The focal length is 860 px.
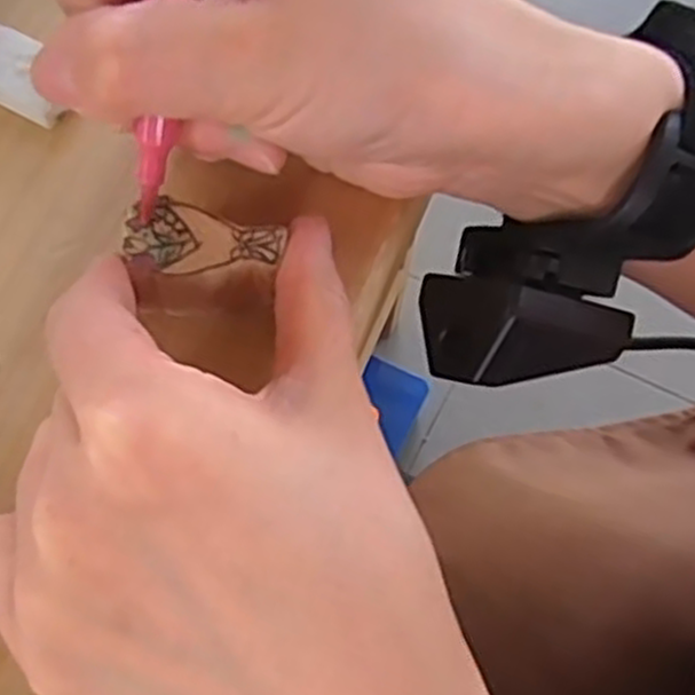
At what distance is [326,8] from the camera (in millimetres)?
177

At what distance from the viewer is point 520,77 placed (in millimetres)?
195

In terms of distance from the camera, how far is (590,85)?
203 mm

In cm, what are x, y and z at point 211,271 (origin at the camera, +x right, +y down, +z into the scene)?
(-3.2, -1.7, 20.3)

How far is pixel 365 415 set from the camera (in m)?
0.183

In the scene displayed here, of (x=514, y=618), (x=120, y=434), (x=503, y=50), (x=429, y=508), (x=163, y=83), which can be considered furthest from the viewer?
(x=429, y=508)

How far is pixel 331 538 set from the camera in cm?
15.7

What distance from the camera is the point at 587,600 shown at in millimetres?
335

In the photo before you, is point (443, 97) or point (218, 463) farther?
point (443, 97)

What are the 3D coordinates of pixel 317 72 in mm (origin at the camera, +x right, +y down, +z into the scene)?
(-7, -54, 179)

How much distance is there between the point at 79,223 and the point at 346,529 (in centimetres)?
11.8

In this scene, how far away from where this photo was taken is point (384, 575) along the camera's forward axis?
161 millimetres

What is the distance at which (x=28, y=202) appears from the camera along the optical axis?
0.231 meters

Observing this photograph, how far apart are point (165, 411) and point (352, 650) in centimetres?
5.7

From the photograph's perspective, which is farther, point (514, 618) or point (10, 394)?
point (514, 618)

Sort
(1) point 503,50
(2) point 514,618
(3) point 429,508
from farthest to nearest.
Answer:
(3) point 429,508 → (2) point 514,618 → (1) point 503,50

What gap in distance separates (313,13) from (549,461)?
0.966 feet

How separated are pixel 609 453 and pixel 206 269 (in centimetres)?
29.9

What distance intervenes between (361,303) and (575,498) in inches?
8.08

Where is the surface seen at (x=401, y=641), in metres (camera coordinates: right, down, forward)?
(0.010, 0.056, 0.159)

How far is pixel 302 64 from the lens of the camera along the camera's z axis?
0.582ft

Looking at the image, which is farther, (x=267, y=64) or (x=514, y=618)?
(x=514, y=618)

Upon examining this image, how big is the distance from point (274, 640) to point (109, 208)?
12.7 centimetres
